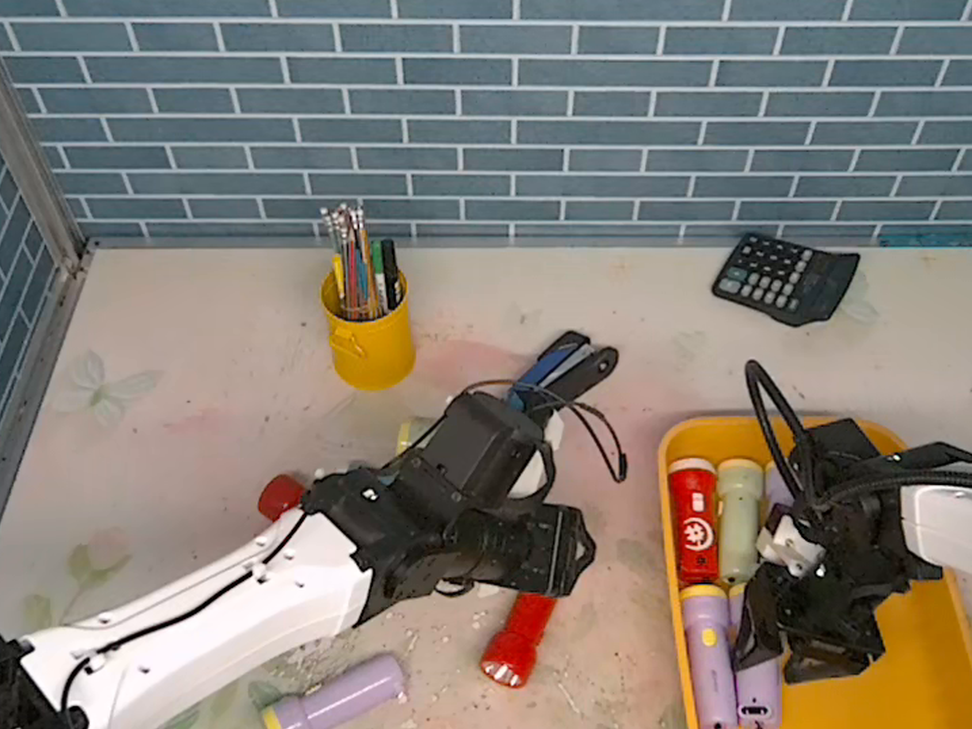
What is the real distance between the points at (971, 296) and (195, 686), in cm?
104.2
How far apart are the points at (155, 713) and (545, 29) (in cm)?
78.5
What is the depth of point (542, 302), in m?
1.192
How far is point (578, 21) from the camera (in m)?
1.047
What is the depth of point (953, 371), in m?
1.130
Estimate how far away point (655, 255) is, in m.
1.245
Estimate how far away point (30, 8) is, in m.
1.034
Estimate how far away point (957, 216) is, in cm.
126.5
